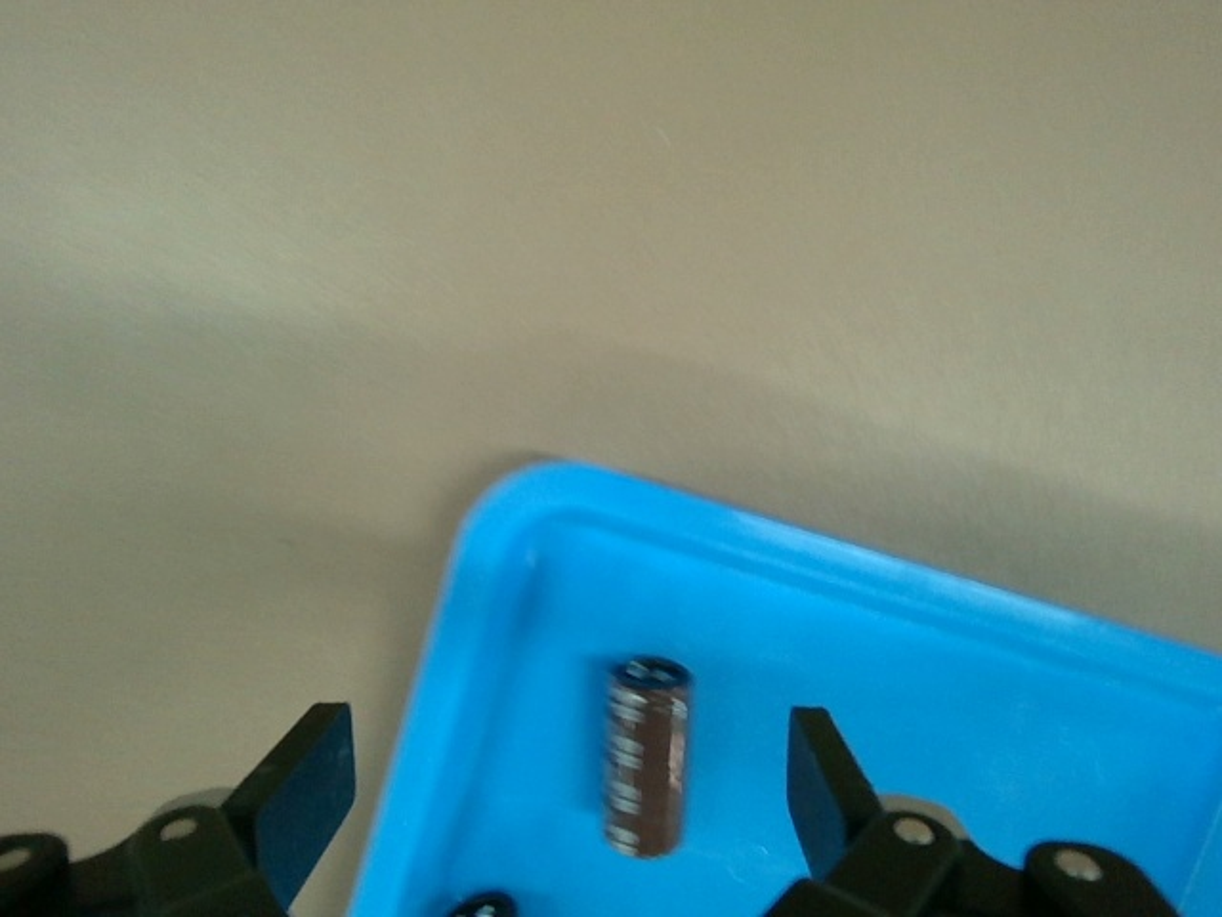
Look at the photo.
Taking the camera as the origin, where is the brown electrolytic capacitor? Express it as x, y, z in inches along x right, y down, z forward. [0.4, 3.9, 9.9]
